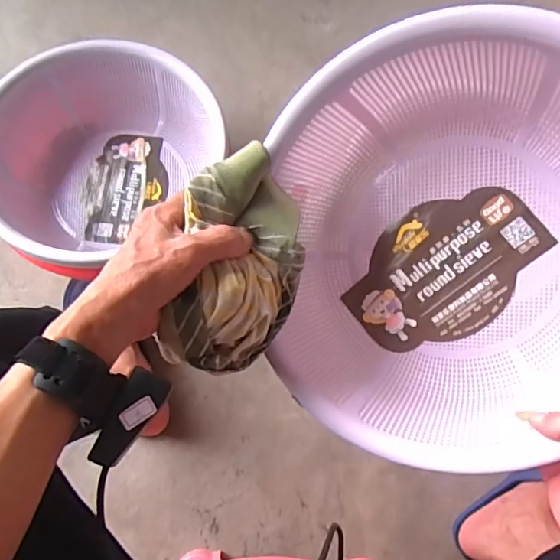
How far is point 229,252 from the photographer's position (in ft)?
1.292

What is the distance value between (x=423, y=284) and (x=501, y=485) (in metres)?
0.369

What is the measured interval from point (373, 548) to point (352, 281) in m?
0.417

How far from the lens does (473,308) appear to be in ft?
1.597

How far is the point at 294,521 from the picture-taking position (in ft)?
2.316

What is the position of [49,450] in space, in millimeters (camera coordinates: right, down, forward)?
(-145, 107, 309)

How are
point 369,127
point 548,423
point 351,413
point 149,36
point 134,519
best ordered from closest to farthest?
point 548,423, point 351,413, point 369,127, point 134,519, point 149,36

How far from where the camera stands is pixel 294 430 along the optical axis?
2.424 ft

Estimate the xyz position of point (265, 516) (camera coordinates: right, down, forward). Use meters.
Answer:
(-0.020, 0.346, 0.708)

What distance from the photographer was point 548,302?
1.514 ft

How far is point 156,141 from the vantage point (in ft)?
2.708

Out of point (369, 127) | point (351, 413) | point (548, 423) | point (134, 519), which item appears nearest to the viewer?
point (548, 423)

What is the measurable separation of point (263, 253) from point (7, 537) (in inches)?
10.47

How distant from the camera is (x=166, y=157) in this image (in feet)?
2.675

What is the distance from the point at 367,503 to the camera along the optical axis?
0.714 m

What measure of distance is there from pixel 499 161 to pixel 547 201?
0.057m

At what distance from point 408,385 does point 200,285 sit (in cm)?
24.1

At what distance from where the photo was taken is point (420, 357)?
20.16 inches

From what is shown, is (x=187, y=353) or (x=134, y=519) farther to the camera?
(x=134, y=519)

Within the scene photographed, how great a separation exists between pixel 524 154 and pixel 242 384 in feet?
1.591

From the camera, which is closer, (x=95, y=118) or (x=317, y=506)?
(x=317, y=506)

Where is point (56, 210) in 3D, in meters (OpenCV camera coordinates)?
(-0.341, -0.105, 0.782)

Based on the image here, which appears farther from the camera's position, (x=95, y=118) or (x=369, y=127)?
(x=95, y=118)
